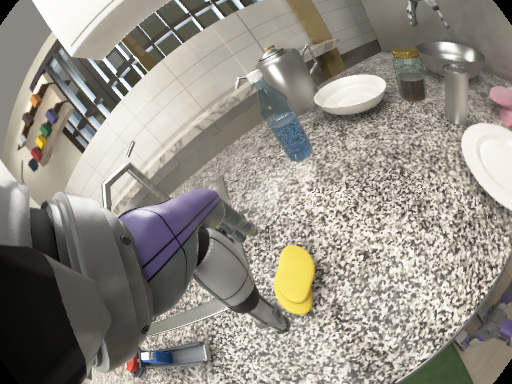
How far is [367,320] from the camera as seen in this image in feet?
0.60

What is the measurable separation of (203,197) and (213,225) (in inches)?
0.73

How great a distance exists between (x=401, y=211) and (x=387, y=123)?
27.7cm

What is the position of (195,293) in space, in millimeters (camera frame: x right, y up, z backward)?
(-148, -248, -385)

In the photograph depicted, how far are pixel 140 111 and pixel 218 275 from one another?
4.031 ft

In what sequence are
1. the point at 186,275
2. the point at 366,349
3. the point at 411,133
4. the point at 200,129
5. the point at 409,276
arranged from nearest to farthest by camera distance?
the point at 186,275 < the point at 366,349 < the point at 409,276 < the point at 411,133 < the point at 200,129

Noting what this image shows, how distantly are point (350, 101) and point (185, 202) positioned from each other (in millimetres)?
654

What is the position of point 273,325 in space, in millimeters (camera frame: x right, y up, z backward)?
(13, -96, -108)

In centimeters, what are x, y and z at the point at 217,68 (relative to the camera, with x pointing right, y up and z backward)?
(-23.4, 75.0, -92.7)

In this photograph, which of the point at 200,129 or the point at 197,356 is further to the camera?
the point at 200,129

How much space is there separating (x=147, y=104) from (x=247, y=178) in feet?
2.91

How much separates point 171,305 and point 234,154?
2.359 feet

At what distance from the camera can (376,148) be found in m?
0.36

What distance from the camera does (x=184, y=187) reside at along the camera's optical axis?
83.1cm

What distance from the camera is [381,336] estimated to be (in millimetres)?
154

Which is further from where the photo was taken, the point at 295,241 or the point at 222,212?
the point at 295,241

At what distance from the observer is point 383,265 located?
0.22m

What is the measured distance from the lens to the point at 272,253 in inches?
13.91

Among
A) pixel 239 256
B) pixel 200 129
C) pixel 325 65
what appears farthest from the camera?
pixel 325 65

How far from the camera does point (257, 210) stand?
18.03 inches

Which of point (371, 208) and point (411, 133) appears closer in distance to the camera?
point (371, 208)

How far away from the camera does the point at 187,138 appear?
3.072ft

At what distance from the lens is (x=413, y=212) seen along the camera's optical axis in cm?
23.3
